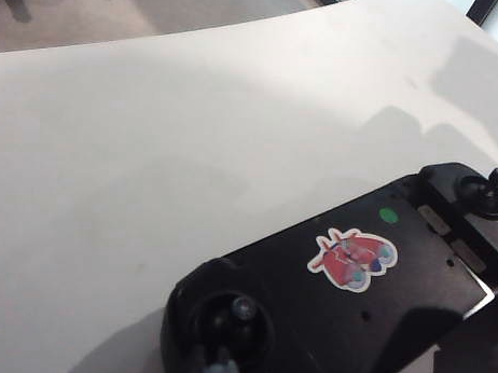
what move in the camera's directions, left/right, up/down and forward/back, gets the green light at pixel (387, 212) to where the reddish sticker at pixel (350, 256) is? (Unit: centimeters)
Left by 2.5 centimetres, down by 1.9 centimetres, back by 2.8 centimetres
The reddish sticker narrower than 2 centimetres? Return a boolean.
False
